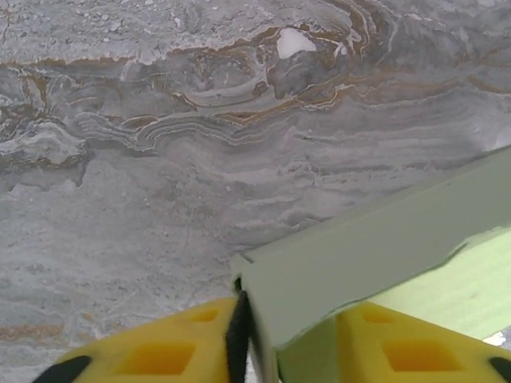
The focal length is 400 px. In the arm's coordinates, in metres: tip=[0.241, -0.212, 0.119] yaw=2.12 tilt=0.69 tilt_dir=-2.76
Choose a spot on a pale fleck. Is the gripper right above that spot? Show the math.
Pale fleck: pixel (294, 41)
Spot straight below the gripper: (289, 318)
Offset right in the image ≈ 0.017 m
Offset up in the image ≈ 0.135 m
Image right, in the arm's axes = (cos(yaw), sin(yaw)) = (cos(2.12), sin(2.12)) = (-0.522, 0.853)
Image up, in the arm's axes = (-sin(yaw), cos(yaw)) = (-0.853, -0.522)
Move = offset right × image right + offset up × image up = 0.017 × (-0.522, 0.853) + 0.135 × (-0.853, -0.522) = (-0.124, -0.056) m
Target = tip + move = (0.241, -0.212) + (-0.124, -0.056) = (0.117, -0.268) m
Length of the move = √((-0.124)² + (-0.056)²) = 0.136 m
Lined up (within 0.02 m)? 0.136 ≥ 0.02, so no
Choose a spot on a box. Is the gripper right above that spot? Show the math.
Box: pixel (409, 241)
Spot straight below the gripper: (289, 318)
Offset right in the image ≈ 0.027 m
Offset up in the image ≈ 0.017 m
Image right, in the arm's axes = (cos(yaw), sin(yaw)) = (cos(2.12), sin(2.12)) = (-0.522, 0.853)
Image up, in the arm's axes = (-sin(yaw), cos(yaw)) = (-0.853, -0.522)
Move = offset right × image right + offset up × image up = 0.027 × (-0.522, 0.853) + 0.017 × (-0.853, -0.522) = (-0.029, 0.014) m
Target = tip + move = (0.241, -0.212) + (-0.029, 0.014) = (0.212, -0.198) m
Length of the move = √((-0.029)² + 0.014²) = 0.032 m
Lined up (within 0.02 m)? 0.032 ≥ 0.02, so no
